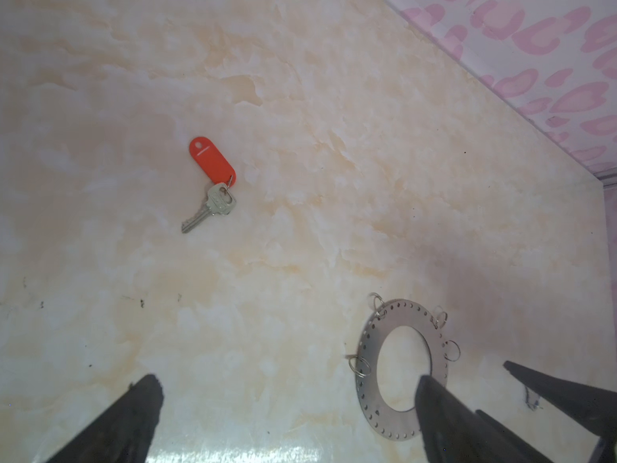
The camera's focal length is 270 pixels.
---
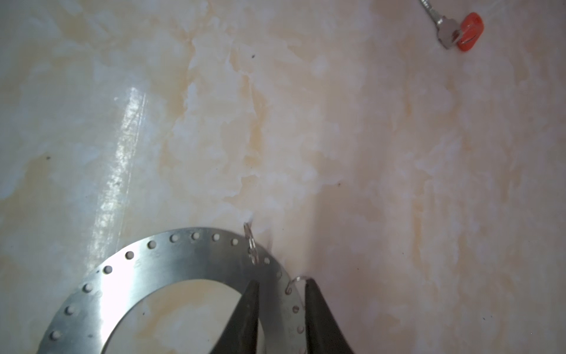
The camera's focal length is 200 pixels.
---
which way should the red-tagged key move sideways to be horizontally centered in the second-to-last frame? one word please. right
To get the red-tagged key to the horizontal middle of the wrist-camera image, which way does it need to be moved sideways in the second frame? left
